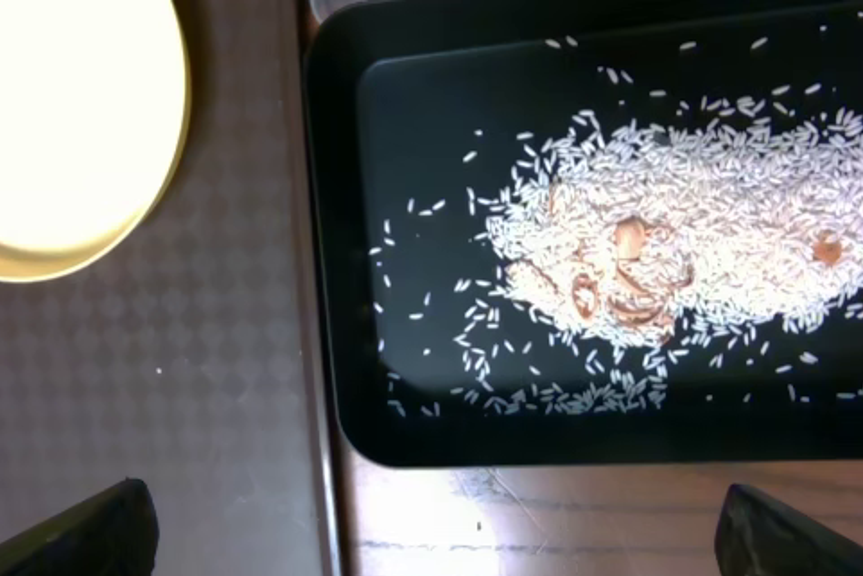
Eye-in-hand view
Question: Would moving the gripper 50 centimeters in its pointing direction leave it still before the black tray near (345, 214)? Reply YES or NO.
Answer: NO

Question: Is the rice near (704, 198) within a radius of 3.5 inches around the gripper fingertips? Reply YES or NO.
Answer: NO

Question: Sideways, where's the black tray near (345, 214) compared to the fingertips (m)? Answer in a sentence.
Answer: The lateral move that lines the hand up with the black tray near (345, 214) is 0.039 meters to the left.

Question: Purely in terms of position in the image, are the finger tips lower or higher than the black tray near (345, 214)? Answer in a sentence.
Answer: The finger tips are lower in the image.

